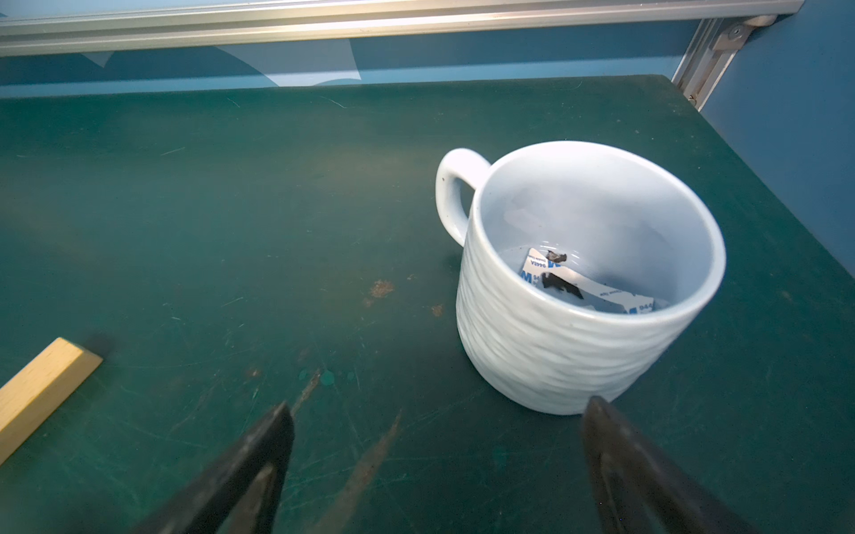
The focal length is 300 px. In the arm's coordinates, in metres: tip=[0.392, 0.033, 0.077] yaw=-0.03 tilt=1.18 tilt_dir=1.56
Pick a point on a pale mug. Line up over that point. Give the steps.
Pale mug: at (580, 199)
Spot straight below the gripper: (433, 455)
Gap right in the image ≈ 0.081 m
Gap up in the image ≈ 0.097 m
Image right, in the arm's axes = (cos(yaw), sin(yaw)) = (cos(-0.03), sin(-0.03)) = (1.000, -0.030)
Image up, in the arm's axes = (-sin(yaw), cos(yaw)) = (0.030, 1.000)
Move = gap right × image right + gap up × image up = 0.081 × (1.000, -0.030) + 0.097 × (0.030, 1.000) = (0.084, 0.095) m
Target = tip + move = (0.392, 0.033) + (0.084, 0.095) = (0.476, 0.128) m
Length of the move = √(0.084² + 0.095²) = 0.127 m
Lined up before the move (within 0.02 m)? 0.127 ≥ 0.02, so no
